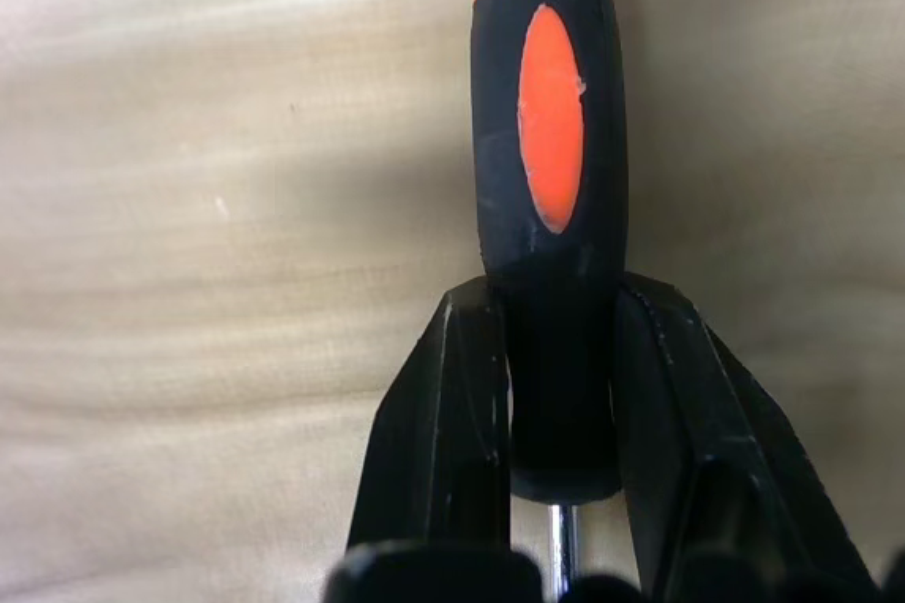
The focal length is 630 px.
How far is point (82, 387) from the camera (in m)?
0.125
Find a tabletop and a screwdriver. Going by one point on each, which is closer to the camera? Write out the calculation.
Tabletop: at (188, 177), depth ≈ 12.2 cm
Screwdriver: at (550, 193), depth ≈ 8.6 cm
Comparison: 8.6 < 12.2
Closer to the camera: screwdriver
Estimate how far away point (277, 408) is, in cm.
12.1
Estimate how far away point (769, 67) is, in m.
0.107
